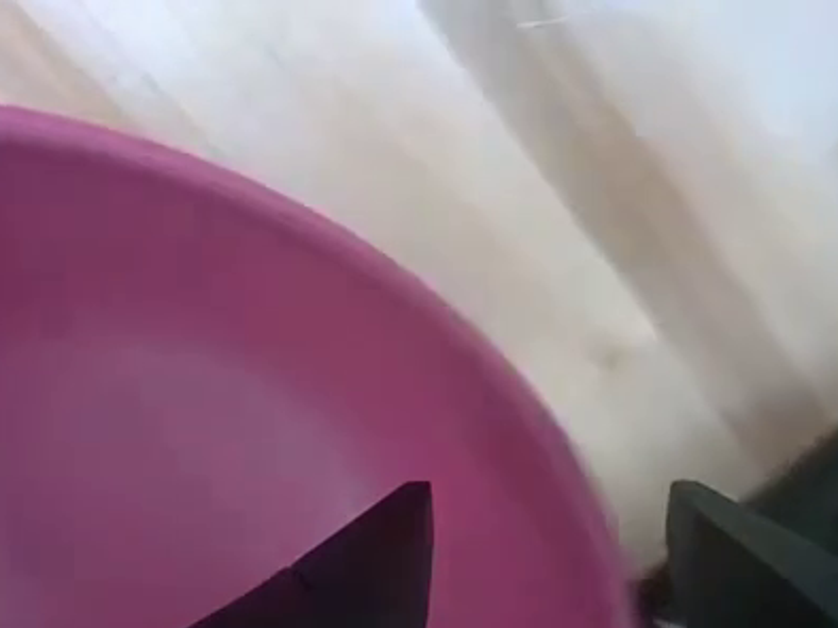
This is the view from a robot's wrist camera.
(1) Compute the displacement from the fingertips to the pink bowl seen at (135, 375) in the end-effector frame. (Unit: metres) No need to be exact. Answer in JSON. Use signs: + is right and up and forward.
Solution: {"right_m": -0.08, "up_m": 0.01, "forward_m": 0.03}
